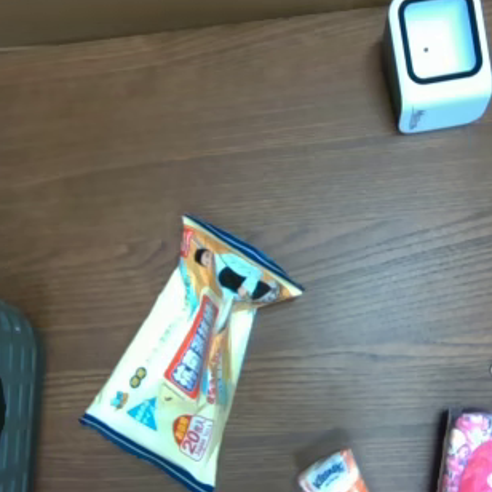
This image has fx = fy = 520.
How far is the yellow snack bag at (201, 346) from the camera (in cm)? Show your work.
True span ≈ 21.0 cm
Endpoints: (145, 458), (252, 248)
Span in pixels = sqrt((252 - 145)^2 + (458 - 248)^2) = 236 px
Depth = focal length * true span / span in pixels = 520 * 21.0 / 236 = 46.3 cm
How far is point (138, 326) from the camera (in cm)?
51.9
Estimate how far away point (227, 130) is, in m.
0.575
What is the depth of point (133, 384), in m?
0.480
